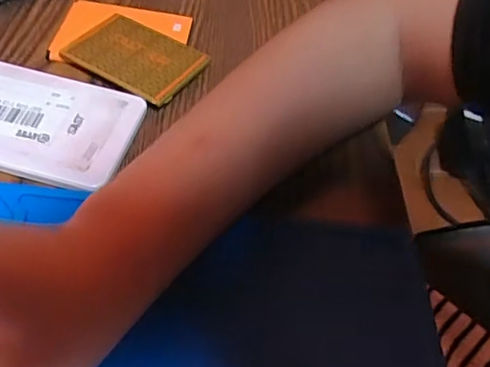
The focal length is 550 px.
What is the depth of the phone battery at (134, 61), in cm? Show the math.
Endpoints: (60, 52), (209, 62)
Physical span ≈ 9.0 cm
Apparent span = √((209 - 60)² + (62 - 52)²) = 149 px
Distance = focal length × physical span / apparent span = 550 × 9.0 / 149 = 33.2 cm
